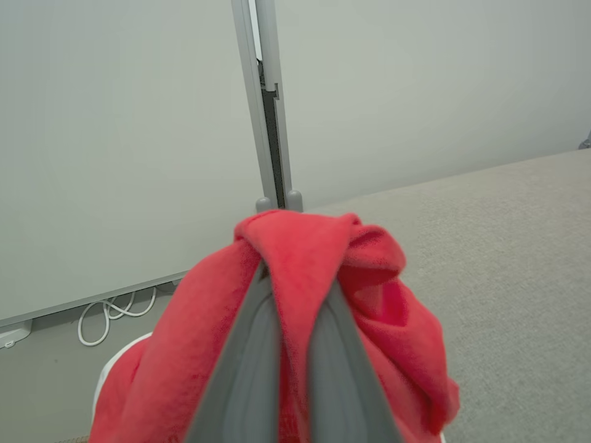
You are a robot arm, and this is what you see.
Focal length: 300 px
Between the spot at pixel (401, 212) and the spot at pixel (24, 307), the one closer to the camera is the spot at pixel (401, 212).
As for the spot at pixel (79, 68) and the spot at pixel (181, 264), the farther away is the spot at pixel (181, 264).
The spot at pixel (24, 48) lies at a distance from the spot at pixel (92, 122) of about 0.147 metres.
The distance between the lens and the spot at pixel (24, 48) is 0.471 metres.
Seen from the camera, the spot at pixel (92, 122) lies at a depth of 0.558 metres.
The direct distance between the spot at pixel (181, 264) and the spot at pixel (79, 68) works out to 0.472 metres.
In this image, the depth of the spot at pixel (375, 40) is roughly 0.630 metres.
